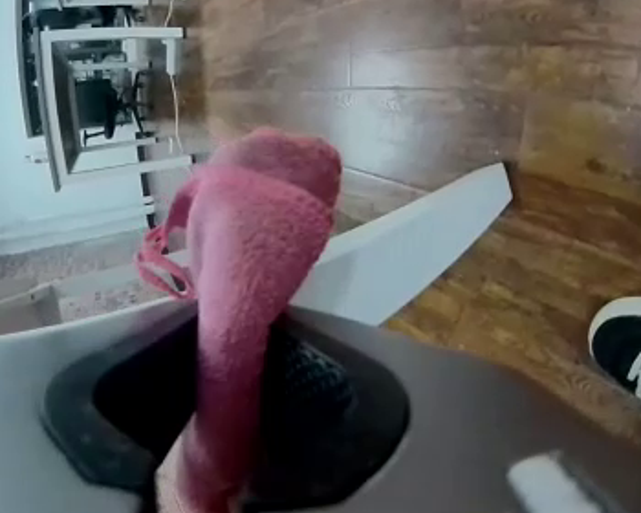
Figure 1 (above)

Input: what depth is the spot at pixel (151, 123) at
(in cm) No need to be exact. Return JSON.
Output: {"result_cm": 199}
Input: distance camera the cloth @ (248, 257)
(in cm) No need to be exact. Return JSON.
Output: {"result_cm": 8}
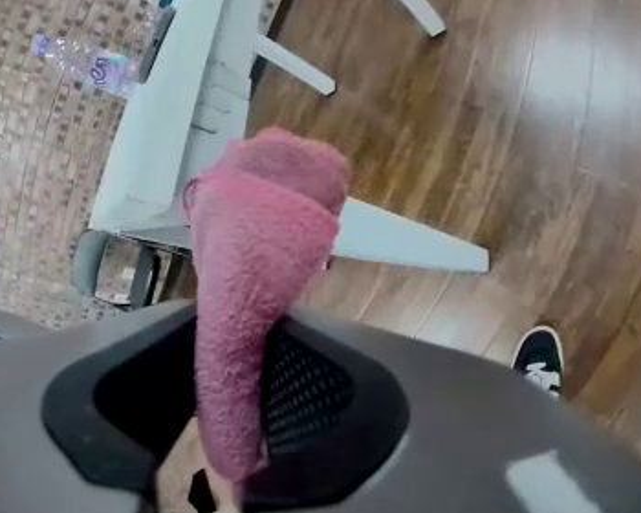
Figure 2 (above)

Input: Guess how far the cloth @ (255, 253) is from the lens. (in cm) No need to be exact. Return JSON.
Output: {"result_cm": 8}
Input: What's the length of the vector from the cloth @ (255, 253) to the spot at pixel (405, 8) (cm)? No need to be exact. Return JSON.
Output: {"result_cm": 124}
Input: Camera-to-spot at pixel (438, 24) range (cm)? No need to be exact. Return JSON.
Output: {"result_cm": 70}
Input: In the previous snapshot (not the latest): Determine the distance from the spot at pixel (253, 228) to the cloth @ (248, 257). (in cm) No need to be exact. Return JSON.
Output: {"result_cm": 1}
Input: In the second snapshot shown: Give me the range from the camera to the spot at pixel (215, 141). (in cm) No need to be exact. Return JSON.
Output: {"result_cm": 17}
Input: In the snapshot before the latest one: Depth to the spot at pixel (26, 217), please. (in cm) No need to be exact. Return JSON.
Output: {"result_cm": 202}
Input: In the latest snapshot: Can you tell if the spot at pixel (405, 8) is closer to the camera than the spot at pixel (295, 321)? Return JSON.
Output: {"result": false}
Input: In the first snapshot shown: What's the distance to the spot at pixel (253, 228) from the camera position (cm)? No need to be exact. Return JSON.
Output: {"result_cm": 8}
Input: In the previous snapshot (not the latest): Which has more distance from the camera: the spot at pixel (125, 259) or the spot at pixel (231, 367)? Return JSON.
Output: {"result": "spot at pixel (125, 259)"}
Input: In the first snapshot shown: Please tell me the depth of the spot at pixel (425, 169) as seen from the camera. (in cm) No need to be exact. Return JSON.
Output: {"result_cm": 46}
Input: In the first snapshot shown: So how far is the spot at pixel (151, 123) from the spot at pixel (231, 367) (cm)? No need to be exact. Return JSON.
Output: {"result_cm": 271}
